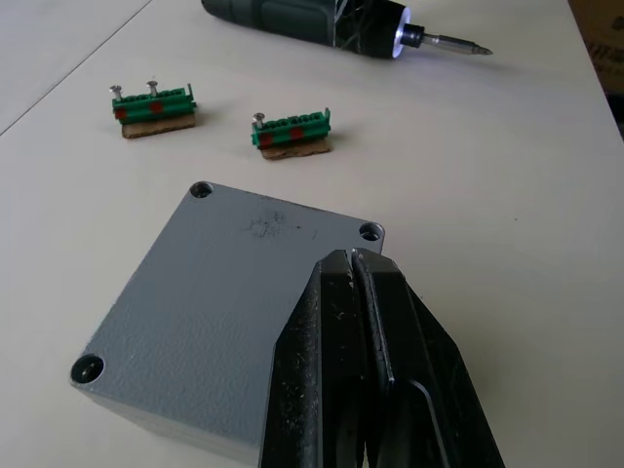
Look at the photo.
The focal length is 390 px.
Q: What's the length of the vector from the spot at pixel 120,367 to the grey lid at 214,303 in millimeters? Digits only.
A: 30
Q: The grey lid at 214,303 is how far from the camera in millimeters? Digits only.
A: 108
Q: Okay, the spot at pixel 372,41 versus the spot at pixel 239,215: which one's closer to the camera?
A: spot at pixel 239,215
